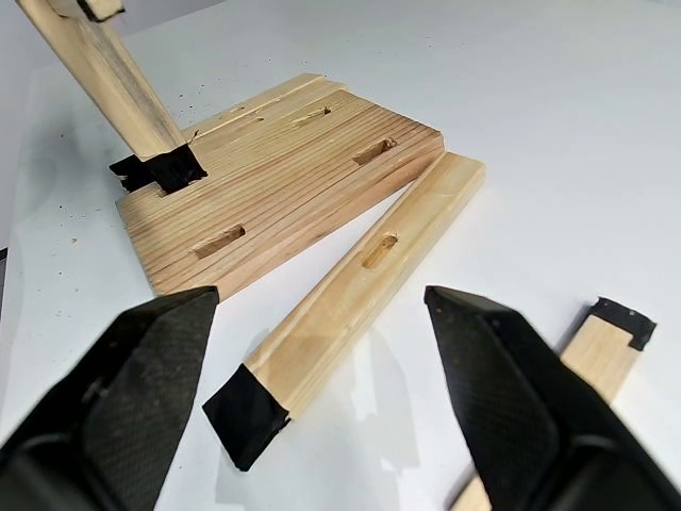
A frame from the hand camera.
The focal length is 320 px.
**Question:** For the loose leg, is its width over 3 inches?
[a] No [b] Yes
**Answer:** [a]

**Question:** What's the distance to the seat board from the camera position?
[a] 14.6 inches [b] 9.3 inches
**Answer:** [b]

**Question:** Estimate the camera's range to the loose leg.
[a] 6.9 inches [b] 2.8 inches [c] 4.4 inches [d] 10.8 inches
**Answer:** [a]

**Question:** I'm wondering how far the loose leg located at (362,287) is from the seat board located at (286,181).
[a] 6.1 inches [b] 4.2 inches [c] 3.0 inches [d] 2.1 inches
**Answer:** [b]

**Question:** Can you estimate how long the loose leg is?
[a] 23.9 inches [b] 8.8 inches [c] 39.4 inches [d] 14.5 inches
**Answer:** [b]

